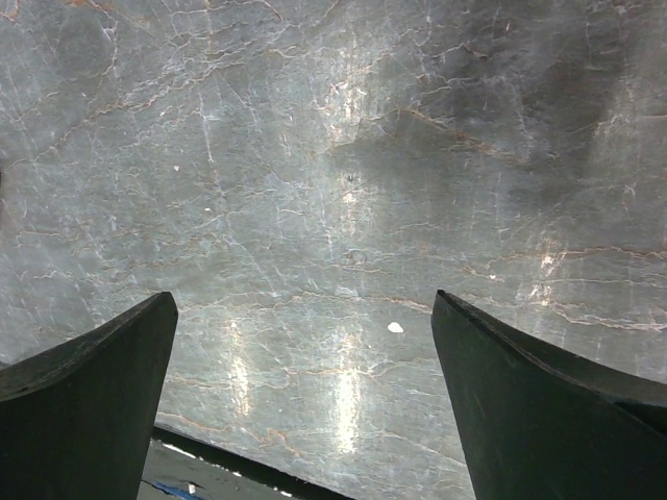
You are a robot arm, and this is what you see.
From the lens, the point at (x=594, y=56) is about 147 mm away.
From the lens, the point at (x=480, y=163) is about 174 mm away.
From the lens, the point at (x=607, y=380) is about 79 mm away.
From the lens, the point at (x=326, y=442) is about 285 mm away.
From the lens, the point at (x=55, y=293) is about 321 mm away.
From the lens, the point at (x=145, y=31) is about 198 mm away.
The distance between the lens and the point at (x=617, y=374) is 85 mm.
